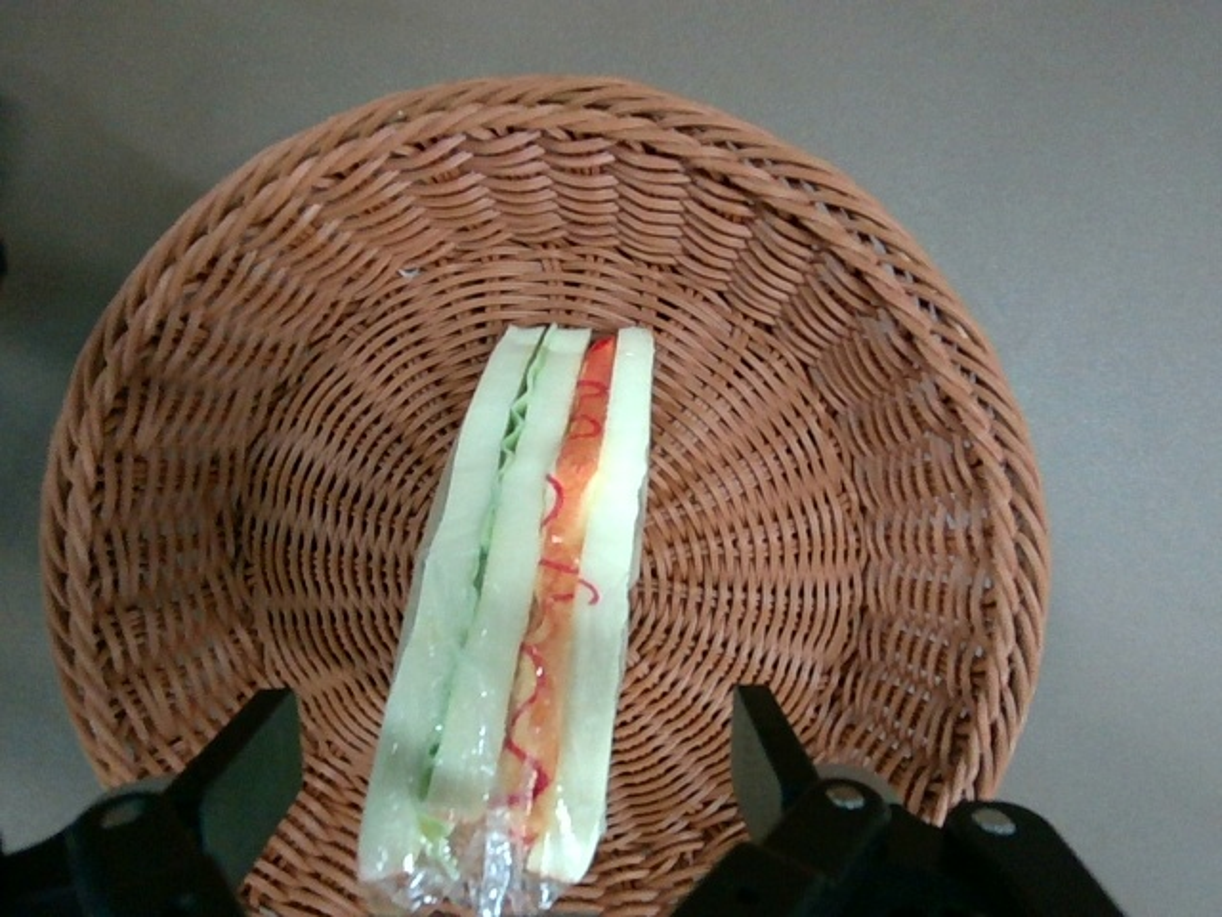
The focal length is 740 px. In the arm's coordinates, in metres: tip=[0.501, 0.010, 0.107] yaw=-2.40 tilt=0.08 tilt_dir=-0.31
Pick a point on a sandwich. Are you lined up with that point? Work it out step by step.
Sandwich: pixel (526, 631)
Spot straight below the gripper: (561, 705)
Error right in the picture ≈ -0.008 m
Error up in the picture ≈ 0.016 m
Picture right, in the arm's axes = (cos(yaw), sin(yaw)) = (cos(-2.40), sin(-2.40)) = (-0.737, -0.675)
Picture up, in the arm's axes = (-sin(yaw), cos(yaw)) = (0.675, -0.737)
Move = error right × picture right + error up × picture up = -0.008 × (-0.737, -0.675) + 0.016 × (0.675, -0.737) = (0.017, -0.006) m
Target = tip + move = (0.501, 0.010) + (0.017, -0.006) = (0.518, 0.004) m
Length of the move = √(0.017² + (-0.006)²) = 0.018 m
Lined up (within 0.02 m)? 0.018 < 0.02, so yes
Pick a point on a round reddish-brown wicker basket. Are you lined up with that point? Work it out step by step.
Round reddish-brown wicker basket: pixel (839, 478)
Spot straight below the gripper: (561, 705)
Error right in the picture ≈ 0.083 m
Error up in the picture ≈ 0.040 m
Picture right, in the arm's axes = (cos(yaw), sin(yaw)) = (cos(-2.40), sin(-2.40)) = (-0.737, -0.675)
Picture up, in the arm's axes = (-sin(yaw), cos(yaw)) = (0.675, -0.737)
Move = error right × picture right + error up × picture up = 0.083 × (-0.737, -0.675) + 0.040 × (0.675, -0.737) = (-0.034, -0.086) m
Target = tip + move = (0.501, 0.010) + (-0.034, -0.086) = (0.467, -0.076) m
Length of the move = √((-0.034)² + (-0.086)²) = 0.092 m
Lined up (within 0.02 m)? 0.092 ≥ 0.02, so no
